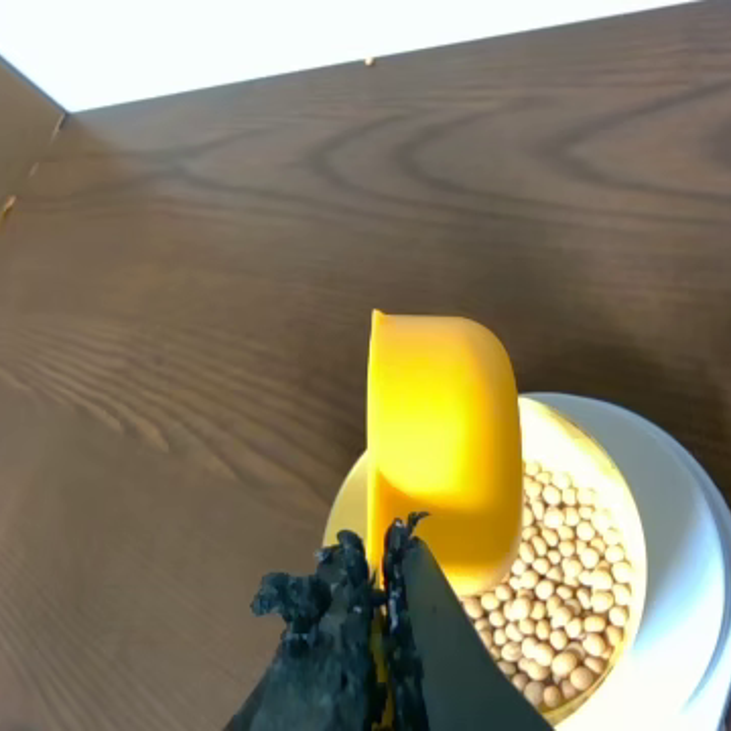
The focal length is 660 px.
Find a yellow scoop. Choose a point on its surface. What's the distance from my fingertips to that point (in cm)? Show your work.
Where the fingertips would meet: pixel (355, 604), depth ≈ 9.5 cm
Yellow scoop: pixel (441, 386), depth ≈ 12.4 cm
Forward = object depth − fingertip depth = 12.4 − 9.5 = 2.9 cm
Right of the fingertips ≈ 1.6 cm
Down from the fingertips ≈ -3.0 cm
Total distance = √(forward² + right² + down²) = √(2.9² + 1.6² + (-3.0)²) = 4.5 cm
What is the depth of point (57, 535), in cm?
48.9
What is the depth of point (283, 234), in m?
0.497
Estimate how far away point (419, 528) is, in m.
0.116
